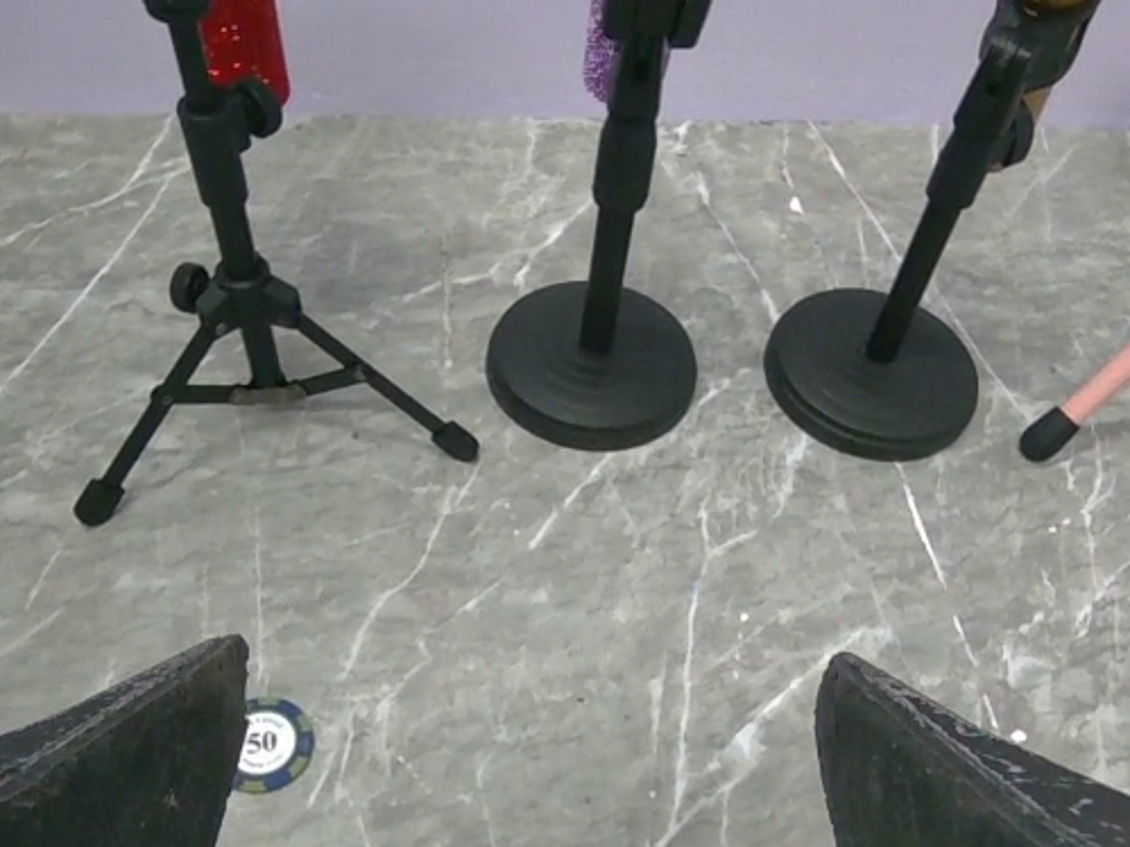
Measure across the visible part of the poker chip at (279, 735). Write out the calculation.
True span ≈ 3.7 cm
Endpoints: (270, 791), (285, 700)
Apparent span = √((285 − 270)² + (791 − 700)²) = 92 px
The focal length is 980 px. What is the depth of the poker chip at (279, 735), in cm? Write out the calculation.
Distance from the camera = focal length × true span / apparent span = 980 × 3.7 / 92 = 39.4 cm
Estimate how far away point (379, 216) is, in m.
0.57
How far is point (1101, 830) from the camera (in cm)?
8.0
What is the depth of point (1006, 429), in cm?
52.3
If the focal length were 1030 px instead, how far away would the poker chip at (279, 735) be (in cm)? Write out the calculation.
Distance from the camera = focal length × true span / apparent span = 1030 × 3.7 / 92 = 41.4 cm
